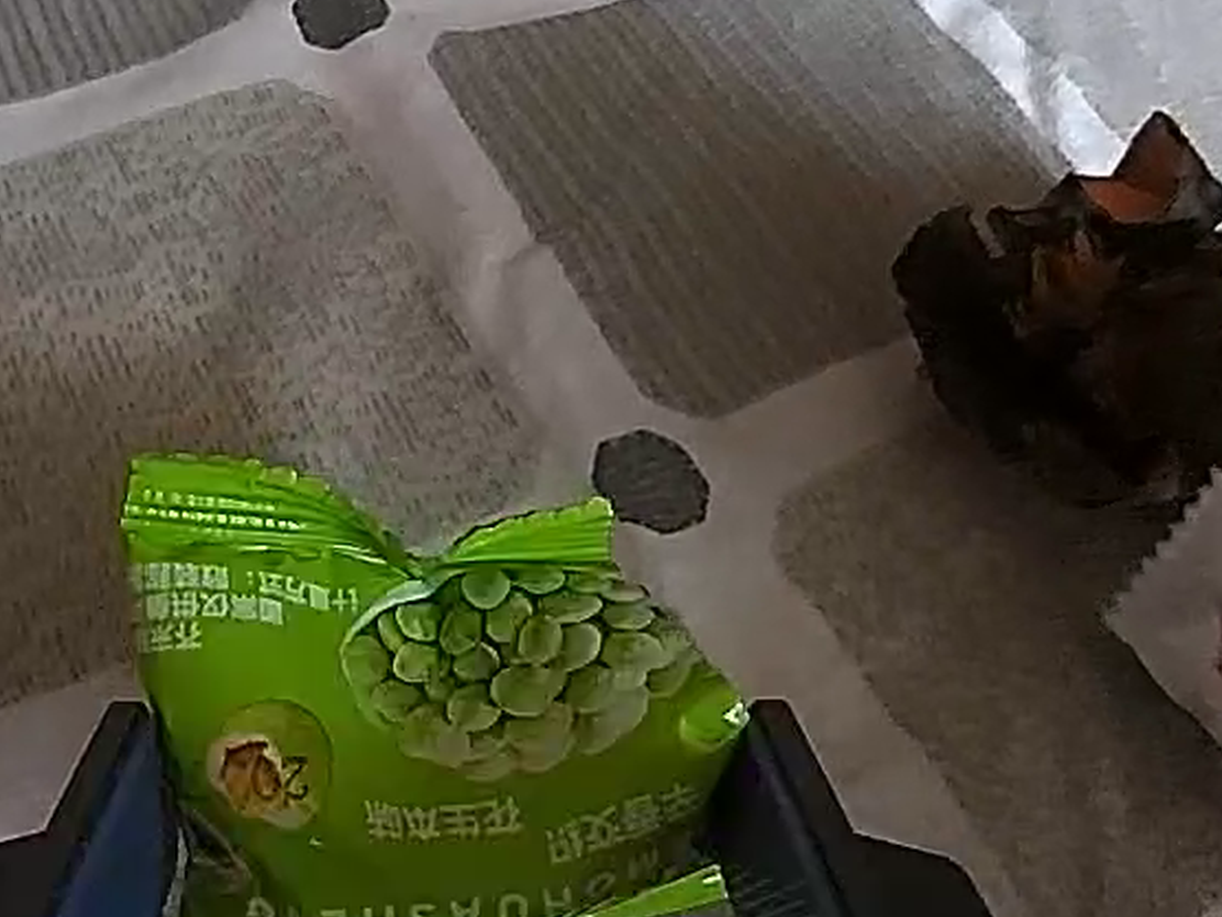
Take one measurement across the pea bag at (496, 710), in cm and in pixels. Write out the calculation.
Actual size ≈ 5.0 cm
Endpoints: (163, 736), (735, 693)
Size in the image = √((735 − 163)² + (736 − 693)²) = 574 px
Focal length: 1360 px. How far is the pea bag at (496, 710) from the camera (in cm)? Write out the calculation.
Distance from the camera = focal length × actual size / size in the image = 1360 × 5.0 / 574 = 11.8 cm
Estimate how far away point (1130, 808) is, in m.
0.166
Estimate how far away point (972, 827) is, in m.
0.162
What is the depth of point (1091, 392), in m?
0.168
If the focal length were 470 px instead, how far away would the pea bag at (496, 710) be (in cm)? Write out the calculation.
Distance from the camera = focal length × actual size / size in the image = 470 × 5.0 / 574 = 4.1 cm
